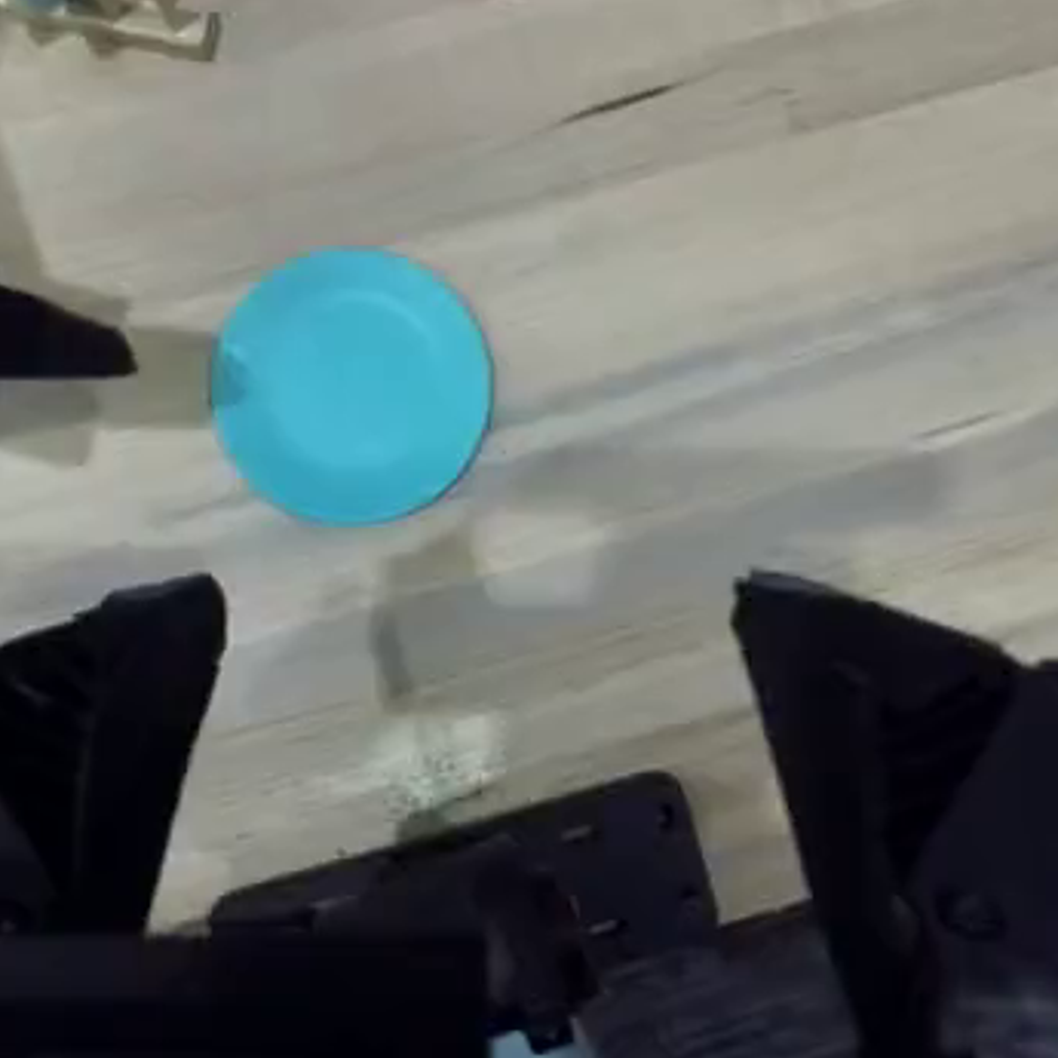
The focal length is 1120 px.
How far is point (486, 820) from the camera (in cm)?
46.4
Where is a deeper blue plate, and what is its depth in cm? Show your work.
Position in the image: (351, 369)
Edges: (213, 386), (492, 386)
Size in pixels = 492 - 213 = 279 px
Physical size ≈ 11.5 cm
Distance = focal length × physical size / size in pixels = 1120 × 11.5 / 279 = 46.2 cm
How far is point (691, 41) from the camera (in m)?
0.48
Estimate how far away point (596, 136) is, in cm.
47.5
